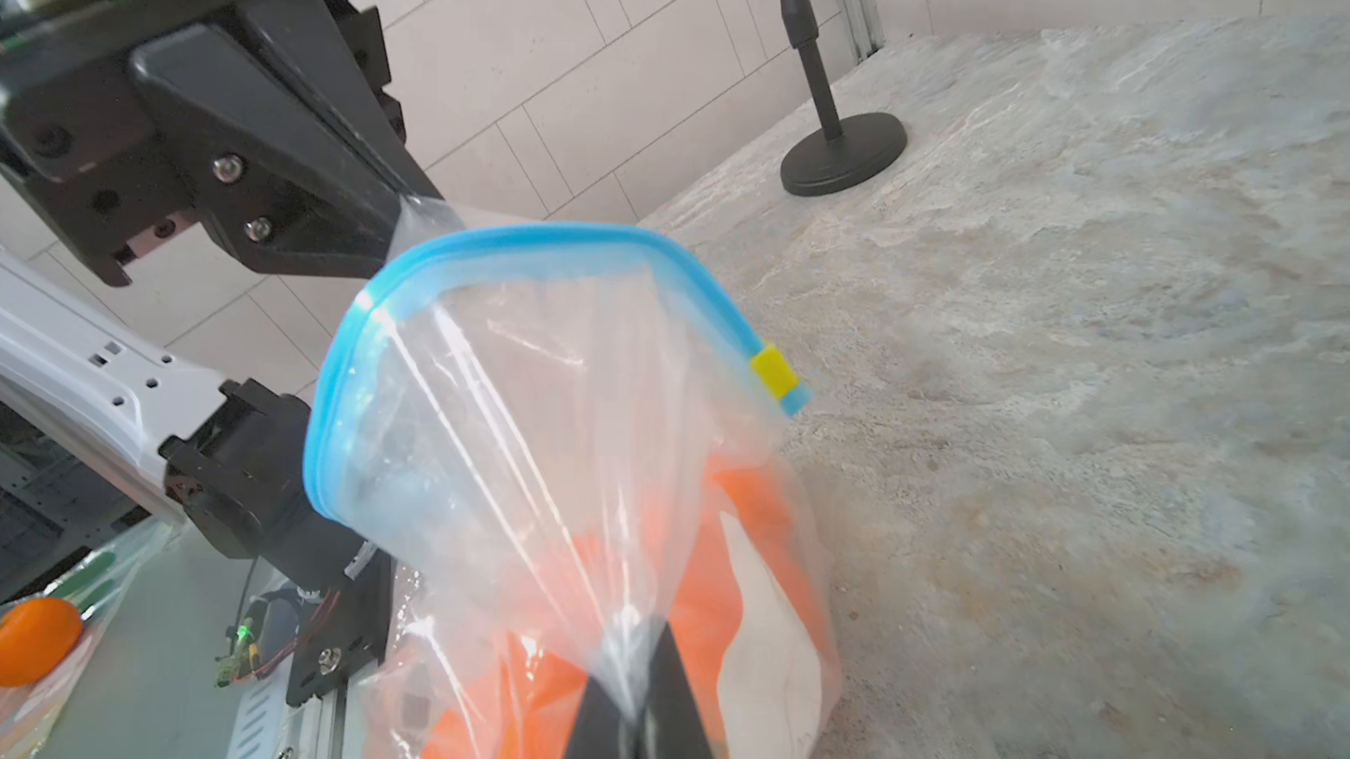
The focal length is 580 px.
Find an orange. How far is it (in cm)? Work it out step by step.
Pixel: (28, 643)
Edge pixels: (3, 617), (53, 667)
Span in the image = √((53 − 3)² + (667 − 617)²) = 71 px
Actual span ≈ 6.7 cm
Depth = focal length × actual span ÷ span in the image = 580 × 6.7 ÷ 71 = 54.7 cm
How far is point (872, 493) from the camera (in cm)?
29.9
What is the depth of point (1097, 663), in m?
0.208
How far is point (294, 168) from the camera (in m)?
0.146
